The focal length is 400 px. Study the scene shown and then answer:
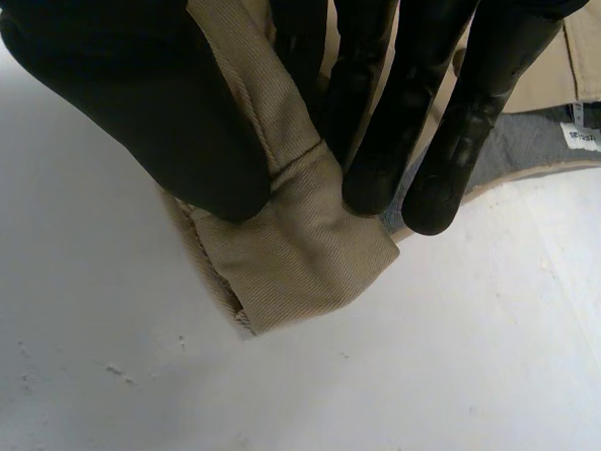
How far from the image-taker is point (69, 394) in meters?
0.10

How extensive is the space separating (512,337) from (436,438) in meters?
0.06

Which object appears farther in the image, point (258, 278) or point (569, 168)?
point (569, 168)

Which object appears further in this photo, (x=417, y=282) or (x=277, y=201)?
(x=417, y=282)

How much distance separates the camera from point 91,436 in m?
0.10

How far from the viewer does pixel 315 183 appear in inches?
4.45

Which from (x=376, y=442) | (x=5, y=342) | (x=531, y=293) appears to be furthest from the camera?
(x=531, y=293)

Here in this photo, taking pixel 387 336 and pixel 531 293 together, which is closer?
pixel 387 336

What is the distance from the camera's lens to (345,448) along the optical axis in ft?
0.41

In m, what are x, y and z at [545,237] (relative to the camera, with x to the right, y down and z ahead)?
(0.127, 0.006, 0.203)

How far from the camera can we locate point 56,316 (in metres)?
0.10

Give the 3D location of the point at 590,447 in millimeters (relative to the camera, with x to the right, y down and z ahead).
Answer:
(136, 104, 185)

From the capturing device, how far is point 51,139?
0.11m

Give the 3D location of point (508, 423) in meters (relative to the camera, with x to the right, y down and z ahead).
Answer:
(0.086, 0.082, 0.163)

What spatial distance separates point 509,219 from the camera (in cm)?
19.3

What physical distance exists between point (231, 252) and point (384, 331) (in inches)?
2.56

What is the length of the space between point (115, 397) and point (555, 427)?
0.18m

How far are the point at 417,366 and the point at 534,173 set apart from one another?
0.13m

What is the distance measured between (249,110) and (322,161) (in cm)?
2.5

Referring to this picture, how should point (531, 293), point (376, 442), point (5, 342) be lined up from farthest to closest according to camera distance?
point (531, 293)
point (376, 442)
point (5, 342)

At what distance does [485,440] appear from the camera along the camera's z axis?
0.509 feet

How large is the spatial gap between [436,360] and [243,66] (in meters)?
0.12

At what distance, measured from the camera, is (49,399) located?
97 millimetres
